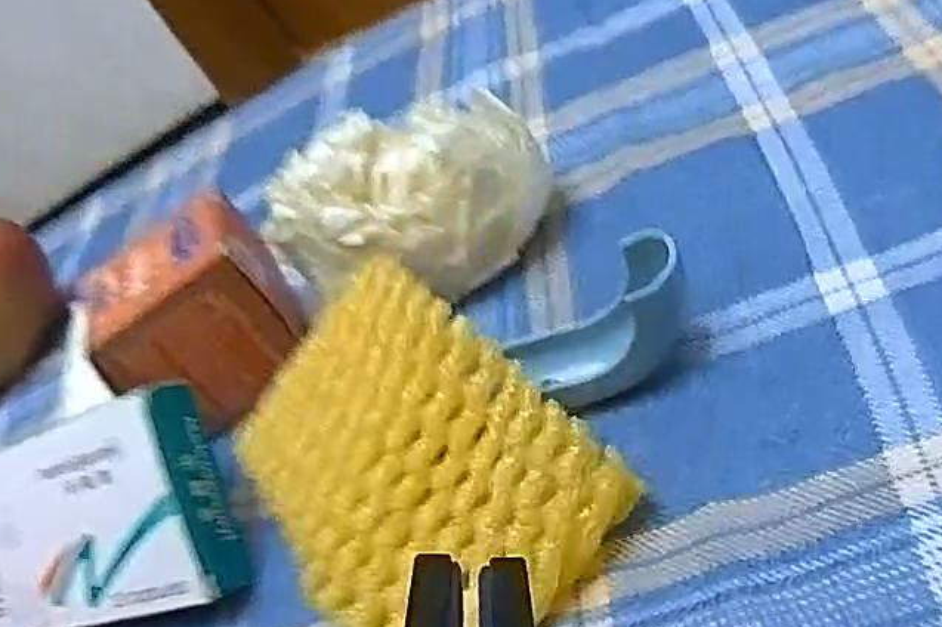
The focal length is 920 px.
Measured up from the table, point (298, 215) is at 4.2 centimeters.
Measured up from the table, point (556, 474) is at 1.8 centimeters.
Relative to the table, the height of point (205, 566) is 1.7 centimeters.
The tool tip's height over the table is 3.2 centimeters.
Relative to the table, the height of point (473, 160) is 3.3 centimeters.
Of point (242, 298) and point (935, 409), point (242, 298) is higher.
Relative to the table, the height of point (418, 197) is 3.3 centimeters.
